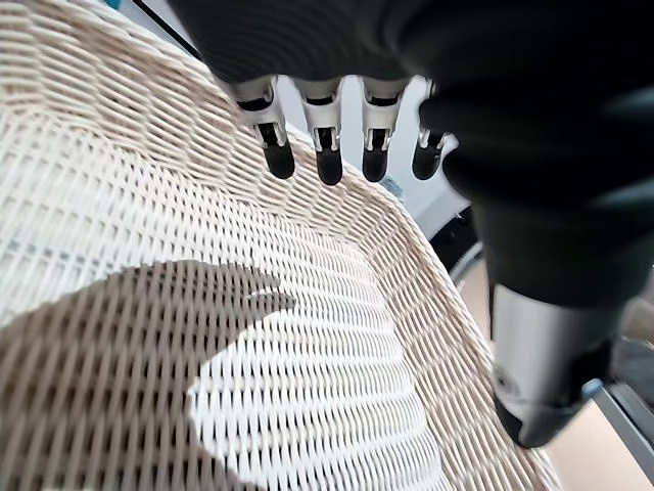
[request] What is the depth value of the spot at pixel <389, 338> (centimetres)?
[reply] 27.2 cm
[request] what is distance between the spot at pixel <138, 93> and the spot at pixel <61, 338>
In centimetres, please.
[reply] 14.3 cm
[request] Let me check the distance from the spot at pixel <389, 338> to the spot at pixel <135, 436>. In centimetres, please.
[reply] 19.6 cm
